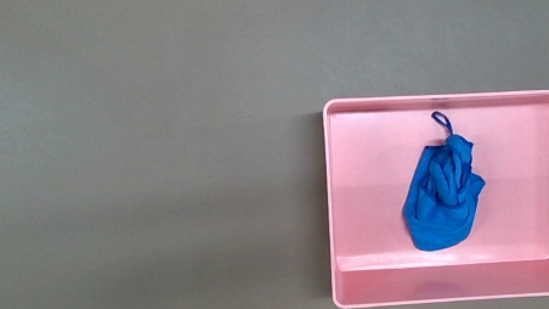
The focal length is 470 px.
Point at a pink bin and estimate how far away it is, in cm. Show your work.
Pixel: (533, 243)
Edges: (464, 96), (473, 299)
Apparent size = sqrt((473 - 464)**2 + (299 - 96)**2) = 203 px
Real size ~ 25.3 cm
Distance = focal length * real size / apparent size = 470 * 25.3 / 203 = 58.6 cm
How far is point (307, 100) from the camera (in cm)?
60.8
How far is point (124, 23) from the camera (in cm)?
59.1
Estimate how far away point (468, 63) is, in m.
0.606
